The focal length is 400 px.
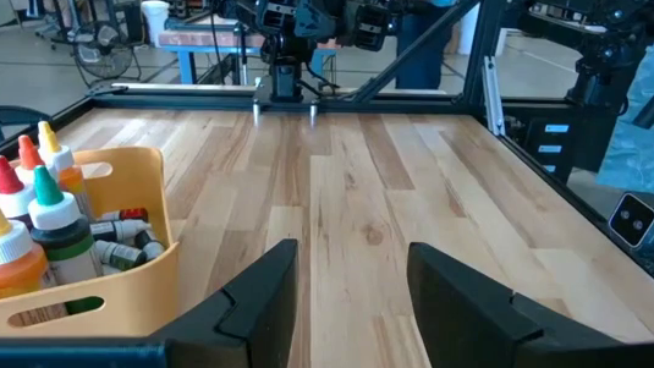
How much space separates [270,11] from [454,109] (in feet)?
1.334

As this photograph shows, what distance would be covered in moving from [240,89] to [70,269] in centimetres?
62.0

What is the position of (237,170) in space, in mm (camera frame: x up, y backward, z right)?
(18, -539, -122)

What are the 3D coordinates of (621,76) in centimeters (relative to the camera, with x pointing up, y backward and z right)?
(20.4, -75.5, 56.0)

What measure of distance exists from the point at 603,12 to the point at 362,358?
790 mm

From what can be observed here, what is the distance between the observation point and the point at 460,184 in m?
0.525

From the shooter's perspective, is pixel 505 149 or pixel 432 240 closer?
pixel 432 240

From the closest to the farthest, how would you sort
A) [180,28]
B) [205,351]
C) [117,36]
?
[205,351]
[180,28]
[117,36]

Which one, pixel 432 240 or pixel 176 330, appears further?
pixel 432 240

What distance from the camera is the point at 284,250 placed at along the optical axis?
0.098 meters

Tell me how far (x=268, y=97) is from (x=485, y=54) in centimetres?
40.8

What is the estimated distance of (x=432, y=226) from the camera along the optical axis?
433mm

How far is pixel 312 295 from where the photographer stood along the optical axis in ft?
1.096

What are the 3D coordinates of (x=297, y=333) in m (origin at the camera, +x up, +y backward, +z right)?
(-0.113, -0.297, -0.022)

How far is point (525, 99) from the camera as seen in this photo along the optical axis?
80.4 centimetres

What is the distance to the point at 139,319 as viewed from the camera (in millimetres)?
254

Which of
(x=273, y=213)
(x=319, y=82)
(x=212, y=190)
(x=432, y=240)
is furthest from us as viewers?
(x=319, y=82)

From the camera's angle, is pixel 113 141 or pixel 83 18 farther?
pixel 83 18

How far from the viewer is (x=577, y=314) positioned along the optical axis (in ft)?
1.058

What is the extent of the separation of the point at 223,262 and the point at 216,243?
31 mm

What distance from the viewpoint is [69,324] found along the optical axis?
23.3 cm

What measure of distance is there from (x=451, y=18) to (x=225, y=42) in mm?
1255

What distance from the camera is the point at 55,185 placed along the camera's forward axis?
259 mm
